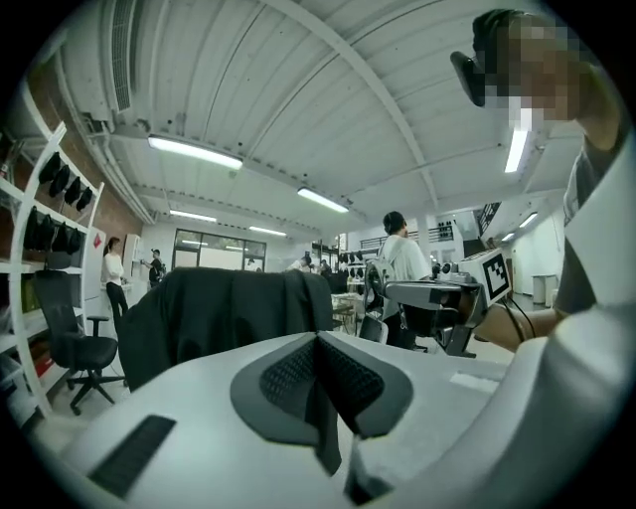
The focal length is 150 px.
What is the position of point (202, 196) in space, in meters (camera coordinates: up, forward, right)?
(1.500, 3.104, -2.904)

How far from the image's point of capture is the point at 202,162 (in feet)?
6.537

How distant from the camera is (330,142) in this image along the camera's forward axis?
1.827 meters

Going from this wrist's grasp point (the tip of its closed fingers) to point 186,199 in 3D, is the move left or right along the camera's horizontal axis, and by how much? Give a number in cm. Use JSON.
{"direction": "left", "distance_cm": 332.5}

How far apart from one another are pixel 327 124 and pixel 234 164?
1.314 meters

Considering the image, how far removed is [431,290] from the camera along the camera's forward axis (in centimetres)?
16.6

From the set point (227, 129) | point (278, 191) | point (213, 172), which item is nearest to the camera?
point (227, 129)

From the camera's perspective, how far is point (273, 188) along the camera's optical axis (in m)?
3.001

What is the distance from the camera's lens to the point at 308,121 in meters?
1.490

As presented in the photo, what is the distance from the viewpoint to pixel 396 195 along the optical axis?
3052 mm

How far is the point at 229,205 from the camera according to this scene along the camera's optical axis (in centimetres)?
371.0

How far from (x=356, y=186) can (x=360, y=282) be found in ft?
7.575

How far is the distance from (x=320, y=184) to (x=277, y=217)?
2.199 metres

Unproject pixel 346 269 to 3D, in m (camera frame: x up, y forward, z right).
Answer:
(-0.398, 4.155, 0.804)

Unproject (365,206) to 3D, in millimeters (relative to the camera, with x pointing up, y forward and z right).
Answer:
(1293, 3722, 1241)

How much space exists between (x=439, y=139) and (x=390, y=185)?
4.325 feet

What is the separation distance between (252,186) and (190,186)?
1528 mm

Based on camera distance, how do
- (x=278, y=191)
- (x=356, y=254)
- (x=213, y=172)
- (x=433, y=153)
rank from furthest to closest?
(x=356, y=254) → (x=278, y=191) → (x=213, y=172) → (x=433, y=153)

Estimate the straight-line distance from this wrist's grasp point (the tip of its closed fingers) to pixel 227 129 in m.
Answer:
2.506

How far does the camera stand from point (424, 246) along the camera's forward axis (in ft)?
10.663

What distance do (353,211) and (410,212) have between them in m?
1.538

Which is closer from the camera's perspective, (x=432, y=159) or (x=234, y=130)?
(x=234, y=130)

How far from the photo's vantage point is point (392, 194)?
3.035 m

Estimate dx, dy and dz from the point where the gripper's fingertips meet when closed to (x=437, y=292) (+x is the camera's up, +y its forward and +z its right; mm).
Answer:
(5, 51, 147)

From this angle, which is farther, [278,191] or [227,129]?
[278,191]

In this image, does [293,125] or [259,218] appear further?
[259,218]
